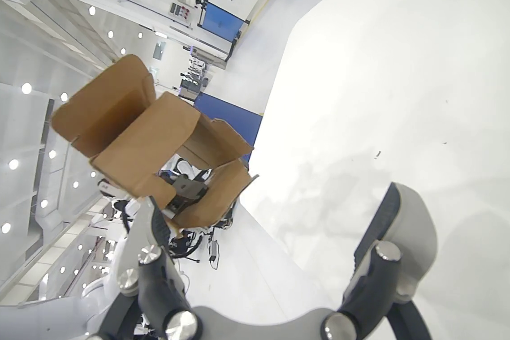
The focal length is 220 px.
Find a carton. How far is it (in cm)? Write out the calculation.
Pixel: (127, 133)
Endpoints: (123, 188), (185, 102)
Apparent span = √((185 - 123)² + (188 - 102)²) = 106 px
Actual span ≈ 8.2 cm
Depth = focal length · actual span / apparent span = 220 · 8.2 / 106 = 17.0 cm
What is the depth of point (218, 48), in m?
5.101
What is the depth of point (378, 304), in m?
0.060
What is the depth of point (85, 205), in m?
5.763
